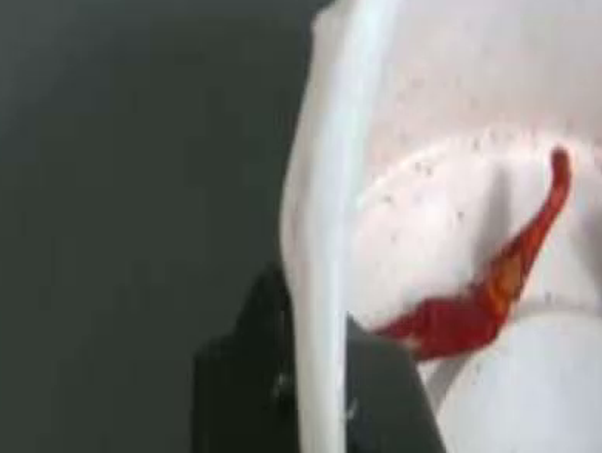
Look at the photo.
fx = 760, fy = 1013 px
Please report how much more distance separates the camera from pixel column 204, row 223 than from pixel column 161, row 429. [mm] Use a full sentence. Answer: Subtracting the depth of pixel column 161, row 429 from that of pixel column 204, row 223 gives 28 mm.
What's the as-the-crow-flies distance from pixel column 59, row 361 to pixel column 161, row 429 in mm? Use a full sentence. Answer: In the real scene, pixel column 59, row 361 and pixel column 161, row 429 are separated by 29 mm, point to point.
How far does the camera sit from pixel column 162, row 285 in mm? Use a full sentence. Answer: Pixel column 162, row 285 lies at roughly 201 mm from the camera.
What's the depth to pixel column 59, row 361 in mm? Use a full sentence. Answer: Seen from the camera, pixel column 59, row 361 lies at a depth of 183 mm.
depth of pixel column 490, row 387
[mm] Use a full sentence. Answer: The distance between the camera and pixel column 490, row 387 comes out to 199 mm.
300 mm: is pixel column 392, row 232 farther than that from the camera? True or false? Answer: False
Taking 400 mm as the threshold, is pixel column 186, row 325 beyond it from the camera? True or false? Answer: False
